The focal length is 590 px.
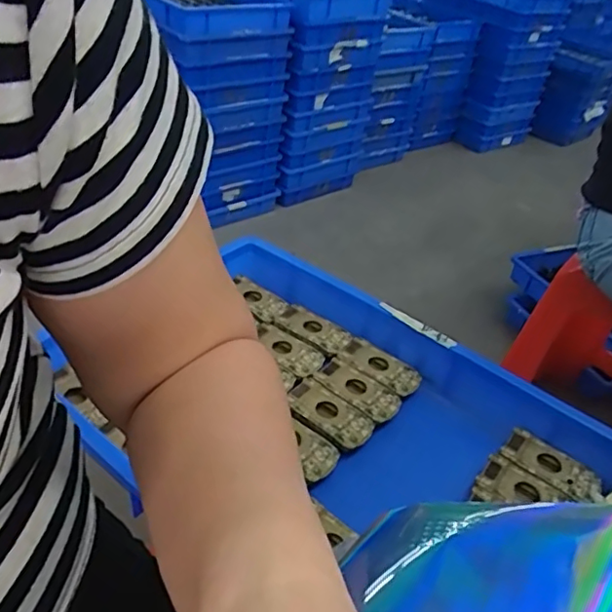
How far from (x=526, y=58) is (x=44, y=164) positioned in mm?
2800

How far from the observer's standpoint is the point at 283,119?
1.864 meters

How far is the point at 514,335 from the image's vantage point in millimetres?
1572

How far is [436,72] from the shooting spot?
2372 mm

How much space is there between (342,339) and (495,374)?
189 mm

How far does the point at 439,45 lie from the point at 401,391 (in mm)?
2016

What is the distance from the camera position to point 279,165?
1967 millimetres

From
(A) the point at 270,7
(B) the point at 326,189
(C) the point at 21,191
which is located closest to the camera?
(C) the point at 21,191

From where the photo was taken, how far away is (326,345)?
2.408 ft

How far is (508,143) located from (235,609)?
2.882m

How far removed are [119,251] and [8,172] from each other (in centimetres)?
5.3

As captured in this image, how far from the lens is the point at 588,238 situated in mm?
968

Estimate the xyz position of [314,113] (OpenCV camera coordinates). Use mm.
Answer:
(27, -623, 1914)

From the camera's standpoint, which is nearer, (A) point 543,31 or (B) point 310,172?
(B) point 310,172

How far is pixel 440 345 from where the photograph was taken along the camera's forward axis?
693 millimetres

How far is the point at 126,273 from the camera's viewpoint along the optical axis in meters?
0.219

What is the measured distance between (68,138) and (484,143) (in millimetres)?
2749

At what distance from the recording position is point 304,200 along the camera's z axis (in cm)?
213.9

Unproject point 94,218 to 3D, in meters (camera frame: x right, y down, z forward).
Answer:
(-0.072, -0.030, 0.202)

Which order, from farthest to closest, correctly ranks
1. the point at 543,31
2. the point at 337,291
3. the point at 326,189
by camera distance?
1. the point at 543,31
2. the point at 326,189
3. the point at 337,291

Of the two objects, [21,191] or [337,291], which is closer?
[21,191]

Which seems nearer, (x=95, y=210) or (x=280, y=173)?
(x=95, y=210)

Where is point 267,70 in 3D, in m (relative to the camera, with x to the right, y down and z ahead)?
(-0.112, -0.686, 1.724)
